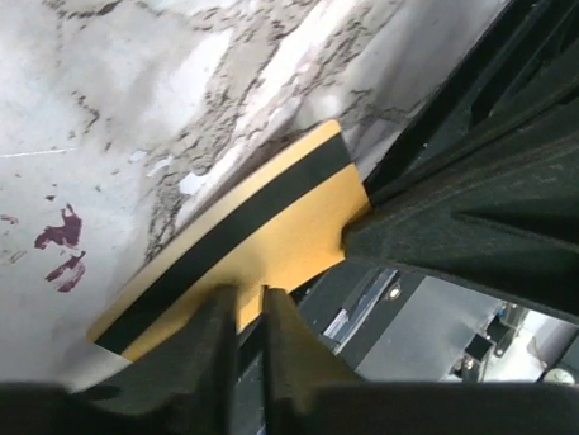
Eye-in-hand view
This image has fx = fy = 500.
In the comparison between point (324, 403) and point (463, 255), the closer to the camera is point (324, 403).
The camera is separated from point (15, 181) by 9cm.
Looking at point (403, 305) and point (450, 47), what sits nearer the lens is point (450, 47).
